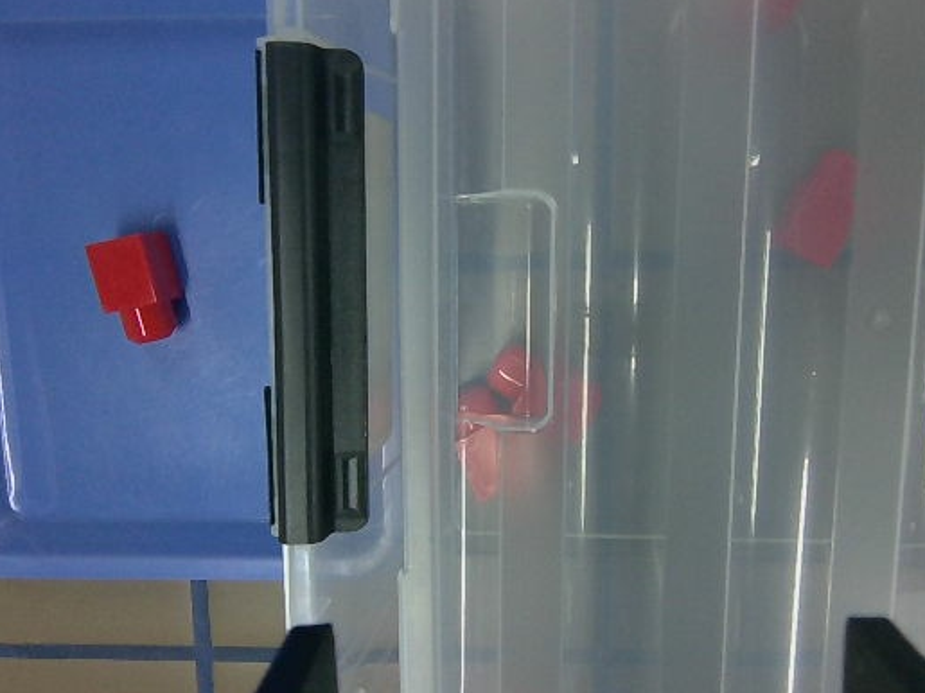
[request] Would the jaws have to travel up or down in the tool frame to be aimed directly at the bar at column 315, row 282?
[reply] You'd move up.
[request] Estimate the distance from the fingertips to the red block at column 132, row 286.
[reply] 14.1 in from the fingertips.
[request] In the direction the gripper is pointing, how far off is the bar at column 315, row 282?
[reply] The bar at column 315, row 282 is 5.5 in ahead.
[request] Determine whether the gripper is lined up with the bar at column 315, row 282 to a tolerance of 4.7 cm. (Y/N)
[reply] N
